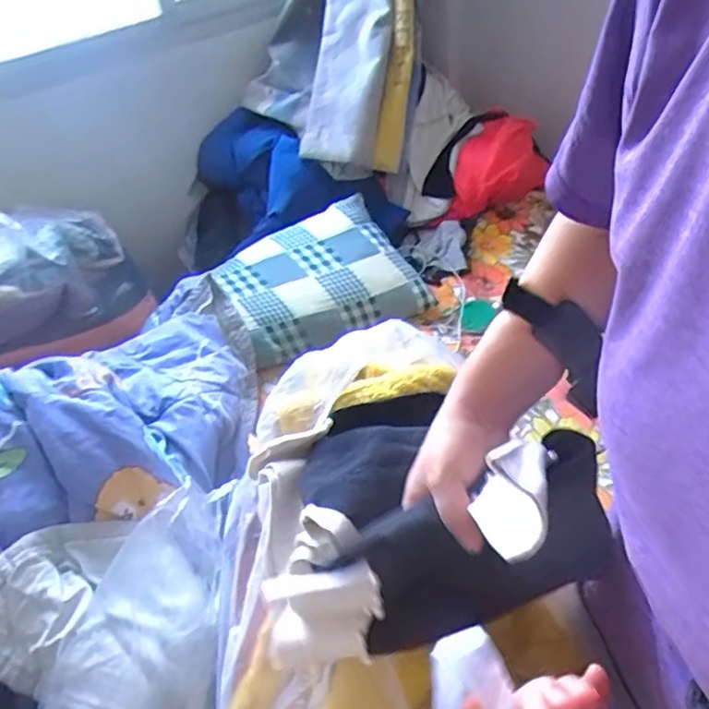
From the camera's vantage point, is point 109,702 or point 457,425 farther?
point 109,702

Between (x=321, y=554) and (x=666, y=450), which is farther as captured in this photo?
(x=321, y=554)

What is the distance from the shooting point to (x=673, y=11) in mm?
229

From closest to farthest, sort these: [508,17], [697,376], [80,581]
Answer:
[697,376] < [80,581] < [508,17]

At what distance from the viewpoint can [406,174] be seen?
1.308 metres

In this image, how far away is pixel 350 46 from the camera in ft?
3.854

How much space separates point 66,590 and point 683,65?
720 mm

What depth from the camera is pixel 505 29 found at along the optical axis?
4.756 ft

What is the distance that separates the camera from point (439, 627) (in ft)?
1.364

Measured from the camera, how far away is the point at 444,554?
0.413 meters

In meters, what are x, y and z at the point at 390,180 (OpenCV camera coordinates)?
(0.075, -0.367, 1.296)

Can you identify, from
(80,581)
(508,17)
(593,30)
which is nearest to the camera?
(80,581)

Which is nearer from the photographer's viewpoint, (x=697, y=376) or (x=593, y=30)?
(x=697, y=376)

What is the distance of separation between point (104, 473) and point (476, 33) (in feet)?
4.012

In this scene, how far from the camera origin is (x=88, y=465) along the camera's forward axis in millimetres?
726

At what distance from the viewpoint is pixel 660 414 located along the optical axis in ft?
0.791

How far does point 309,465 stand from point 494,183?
0.916 metres

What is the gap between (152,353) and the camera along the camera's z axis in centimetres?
97.4

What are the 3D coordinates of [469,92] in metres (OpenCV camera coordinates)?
(0.264, -0.600, 1.410)

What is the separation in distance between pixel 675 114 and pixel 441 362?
43.3cm

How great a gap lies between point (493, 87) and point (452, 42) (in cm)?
20.1

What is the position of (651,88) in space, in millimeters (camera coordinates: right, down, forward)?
(117, -105, 243)

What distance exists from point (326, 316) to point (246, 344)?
6.22 inches
